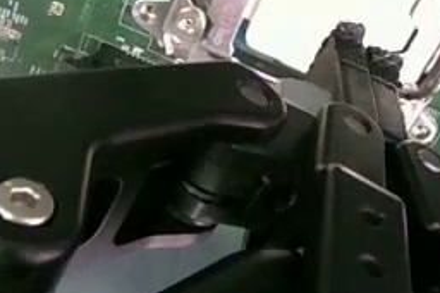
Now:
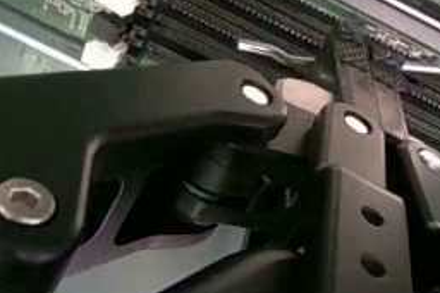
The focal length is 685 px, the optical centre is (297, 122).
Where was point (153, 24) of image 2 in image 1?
hidden
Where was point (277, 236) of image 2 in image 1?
on the gripper
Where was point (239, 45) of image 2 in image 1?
hidden
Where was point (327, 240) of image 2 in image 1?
on the gripper
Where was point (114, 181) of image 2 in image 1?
on the gripper
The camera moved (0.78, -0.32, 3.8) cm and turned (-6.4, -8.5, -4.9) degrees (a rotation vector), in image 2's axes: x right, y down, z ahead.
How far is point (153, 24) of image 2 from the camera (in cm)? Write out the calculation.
Match in image 1: hidden, so can't triangulate
Estimated depth ≈ 18.3 cm
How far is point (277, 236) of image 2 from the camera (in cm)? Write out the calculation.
Match in image 1: it moves with the camera, so can't triangulate
Estimated depth ≈ 10.7 cm
